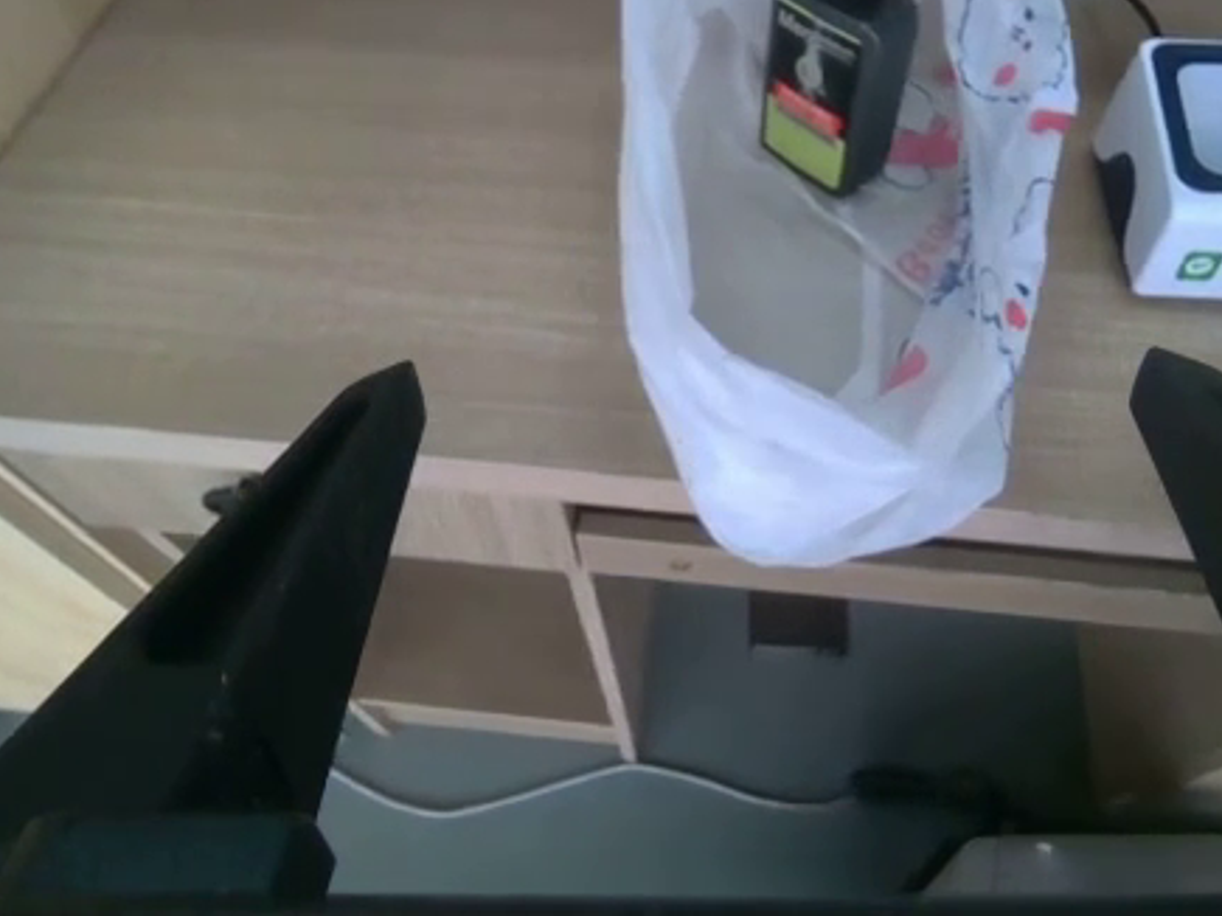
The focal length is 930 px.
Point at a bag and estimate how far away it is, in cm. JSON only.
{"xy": [830, 313], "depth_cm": 43.1}
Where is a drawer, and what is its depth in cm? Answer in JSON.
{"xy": [116, 493], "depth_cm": 48.4}
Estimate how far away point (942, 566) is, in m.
0.460
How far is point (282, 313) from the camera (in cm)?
43.1
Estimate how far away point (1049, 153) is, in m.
0.371
